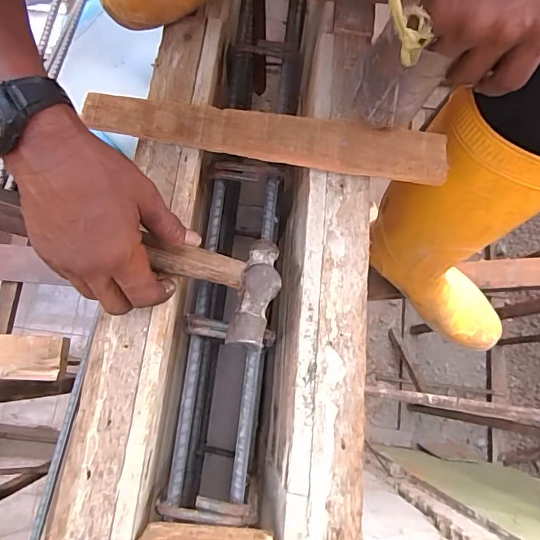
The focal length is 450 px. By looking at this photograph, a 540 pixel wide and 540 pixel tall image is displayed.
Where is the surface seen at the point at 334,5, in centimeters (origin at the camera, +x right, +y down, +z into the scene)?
(6.6, -27.8, 45.7)

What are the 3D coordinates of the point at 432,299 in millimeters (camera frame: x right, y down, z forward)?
(230, 38, 670)

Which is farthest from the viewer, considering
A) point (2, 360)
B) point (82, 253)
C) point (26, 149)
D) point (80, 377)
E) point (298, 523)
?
point (2, 360)

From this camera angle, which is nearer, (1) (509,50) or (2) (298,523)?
(1) (509,50)

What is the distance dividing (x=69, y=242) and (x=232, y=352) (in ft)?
1.333

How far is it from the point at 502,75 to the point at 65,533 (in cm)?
44.6

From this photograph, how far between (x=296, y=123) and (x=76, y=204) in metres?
0.220

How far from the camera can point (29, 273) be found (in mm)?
1722

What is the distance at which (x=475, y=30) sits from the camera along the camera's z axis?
276 millimetres

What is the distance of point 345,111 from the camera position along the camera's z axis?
43.8cm

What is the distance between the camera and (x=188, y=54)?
1.419 ft

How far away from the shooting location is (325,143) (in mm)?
404

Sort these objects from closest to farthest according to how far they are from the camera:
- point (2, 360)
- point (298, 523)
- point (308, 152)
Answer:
1. point (298, 523)
2. point (308, 152)
3. point (2, 360)

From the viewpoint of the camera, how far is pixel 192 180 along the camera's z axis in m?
0.405

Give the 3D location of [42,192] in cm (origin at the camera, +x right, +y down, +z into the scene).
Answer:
(-14.4, -5.0, 27.1)

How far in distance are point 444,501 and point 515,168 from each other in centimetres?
193.9

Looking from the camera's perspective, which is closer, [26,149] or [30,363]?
[26,149]

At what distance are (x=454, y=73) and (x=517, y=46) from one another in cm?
4.5

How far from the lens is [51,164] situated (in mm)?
264

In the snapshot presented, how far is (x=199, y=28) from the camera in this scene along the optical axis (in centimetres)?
44.1

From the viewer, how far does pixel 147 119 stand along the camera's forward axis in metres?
0.396

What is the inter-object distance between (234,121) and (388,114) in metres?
0.136

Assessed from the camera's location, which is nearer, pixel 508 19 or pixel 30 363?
pixel 508 19
